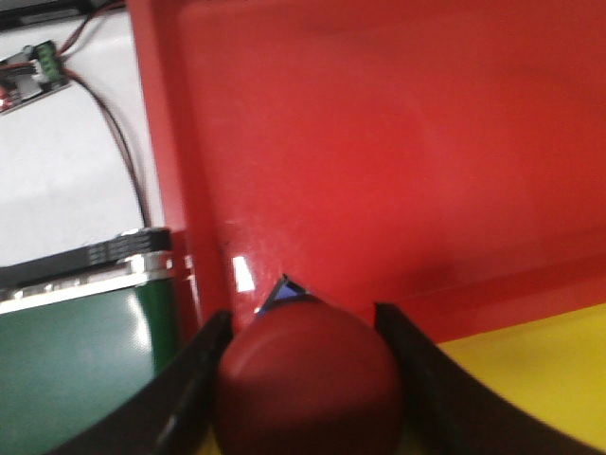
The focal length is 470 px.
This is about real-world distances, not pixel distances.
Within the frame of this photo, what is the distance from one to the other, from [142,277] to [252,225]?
84 millimetres

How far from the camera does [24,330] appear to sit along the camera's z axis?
0.721 feet

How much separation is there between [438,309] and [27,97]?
0.954ft

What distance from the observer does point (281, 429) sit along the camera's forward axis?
7.8cm

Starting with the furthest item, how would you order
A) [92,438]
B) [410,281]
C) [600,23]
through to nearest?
1. [600,23]
2. [410,281]
3. [92,438]

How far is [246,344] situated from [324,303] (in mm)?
18

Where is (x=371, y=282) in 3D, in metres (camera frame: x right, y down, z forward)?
(0.044, 0.040, 0.284)

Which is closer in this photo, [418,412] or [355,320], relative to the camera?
[418,412]

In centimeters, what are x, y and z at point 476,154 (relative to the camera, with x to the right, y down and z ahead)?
(11.2, -3.9, 29.6)

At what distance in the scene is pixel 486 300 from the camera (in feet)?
0.872

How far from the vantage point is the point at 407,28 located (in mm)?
309

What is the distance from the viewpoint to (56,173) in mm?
301

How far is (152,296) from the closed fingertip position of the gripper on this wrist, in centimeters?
12.8

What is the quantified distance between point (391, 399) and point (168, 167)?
8.39 inches

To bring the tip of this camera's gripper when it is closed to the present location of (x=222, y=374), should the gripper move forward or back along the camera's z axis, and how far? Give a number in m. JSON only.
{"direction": "back", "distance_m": 0.033}

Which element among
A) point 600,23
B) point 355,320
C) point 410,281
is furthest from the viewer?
point 600,23

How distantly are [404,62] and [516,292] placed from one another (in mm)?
159

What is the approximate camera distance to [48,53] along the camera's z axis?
0.308 metres

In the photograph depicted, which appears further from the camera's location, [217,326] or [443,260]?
[443,260]

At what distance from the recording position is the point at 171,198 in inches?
10.18

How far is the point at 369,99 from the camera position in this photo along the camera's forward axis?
0.302m

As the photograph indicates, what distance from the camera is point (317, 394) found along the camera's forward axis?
0.261 ft

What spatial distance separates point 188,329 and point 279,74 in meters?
0.169

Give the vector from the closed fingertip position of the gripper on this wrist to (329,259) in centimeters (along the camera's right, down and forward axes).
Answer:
(1.5, -0.6, 17.0)

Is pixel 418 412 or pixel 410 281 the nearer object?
pixel 418 412

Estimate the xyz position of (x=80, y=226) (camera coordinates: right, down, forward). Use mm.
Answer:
(-138, 6, 294)

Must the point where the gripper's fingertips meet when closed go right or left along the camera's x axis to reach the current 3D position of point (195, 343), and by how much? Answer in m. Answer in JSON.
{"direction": "left", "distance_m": 0.024}
